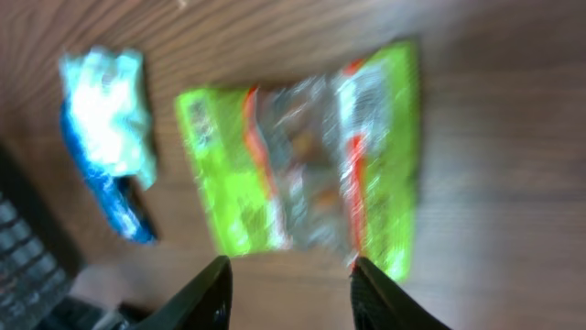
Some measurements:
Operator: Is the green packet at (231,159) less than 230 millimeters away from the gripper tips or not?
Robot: yes
